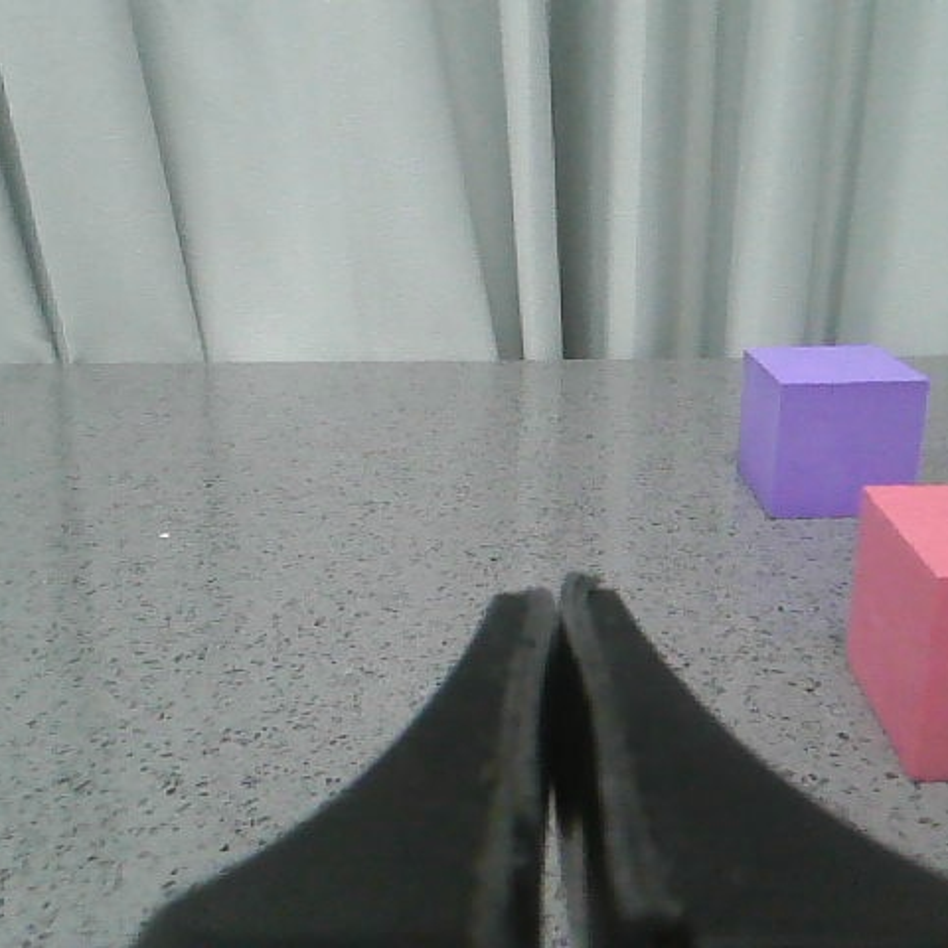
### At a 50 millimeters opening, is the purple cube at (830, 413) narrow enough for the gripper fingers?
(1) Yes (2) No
(2) No

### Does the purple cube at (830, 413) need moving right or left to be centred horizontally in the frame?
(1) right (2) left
(2) left

